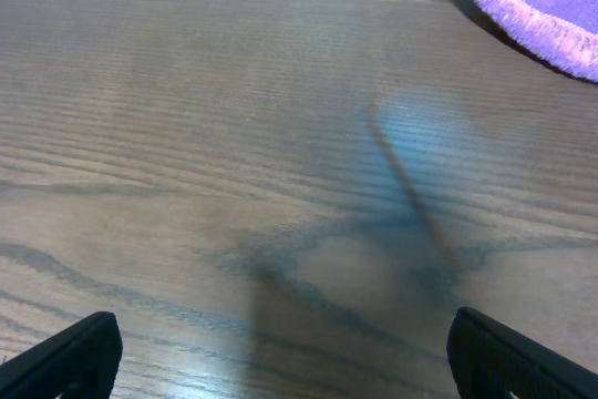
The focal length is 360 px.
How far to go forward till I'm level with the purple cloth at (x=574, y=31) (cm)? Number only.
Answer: 19.6
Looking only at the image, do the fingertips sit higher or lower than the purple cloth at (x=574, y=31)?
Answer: lower
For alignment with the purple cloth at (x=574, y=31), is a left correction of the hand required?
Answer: no
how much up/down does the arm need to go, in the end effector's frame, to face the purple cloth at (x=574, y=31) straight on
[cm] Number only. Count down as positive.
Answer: -6.9
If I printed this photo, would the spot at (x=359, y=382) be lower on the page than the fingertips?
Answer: yes
